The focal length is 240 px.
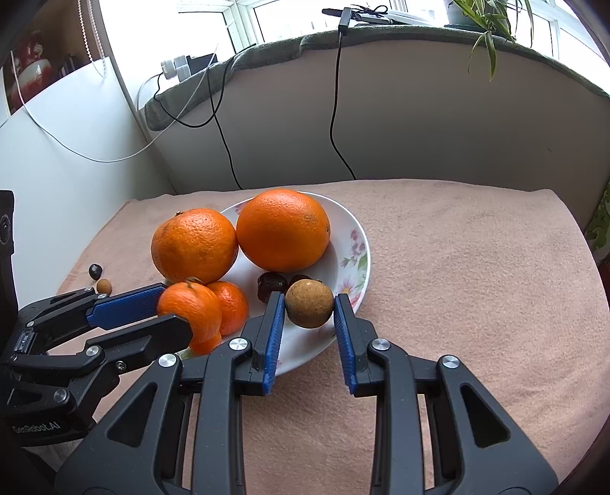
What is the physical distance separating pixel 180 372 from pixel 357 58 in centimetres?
38.3

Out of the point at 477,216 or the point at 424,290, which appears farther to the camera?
the point at 477,216

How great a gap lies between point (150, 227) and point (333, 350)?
1.109 ft

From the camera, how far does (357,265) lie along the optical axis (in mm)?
153

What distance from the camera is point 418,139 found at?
321mm

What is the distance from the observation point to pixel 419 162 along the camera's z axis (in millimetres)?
346

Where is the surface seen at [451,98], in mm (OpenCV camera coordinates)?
(217, -213, 255)

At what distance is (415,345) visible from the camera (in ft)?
0.424

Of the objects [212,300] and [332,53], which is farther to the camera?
[332,53]

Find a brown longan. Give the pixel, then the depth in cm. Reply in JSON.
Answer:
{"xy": [310, 307], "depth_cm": 11.0}

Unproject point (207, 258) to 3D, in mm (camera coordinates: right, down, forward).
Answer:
(-68, 12, 150)

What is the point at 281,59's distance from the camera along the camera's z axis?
284mm

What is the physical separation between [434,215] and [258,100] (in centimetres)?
32.8

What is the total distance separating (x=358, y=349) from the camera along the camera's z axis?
76mm

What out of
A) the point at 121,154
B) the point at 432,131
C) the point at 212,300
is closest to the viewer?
the point at 212,300

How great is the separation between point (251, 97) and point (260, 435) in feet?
1.441

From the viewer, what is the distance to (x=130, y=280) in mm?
246

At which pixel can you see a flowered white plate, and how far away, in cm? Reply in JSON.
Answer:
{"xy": [358, 243], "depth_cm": 16.4}

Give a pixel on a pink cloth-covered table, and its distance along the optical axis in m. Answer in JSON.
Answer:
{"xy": [476, 266], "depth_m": 0.153}

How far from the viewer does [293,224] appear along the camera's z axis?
152 mm

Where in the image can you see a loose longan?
(103, 286)
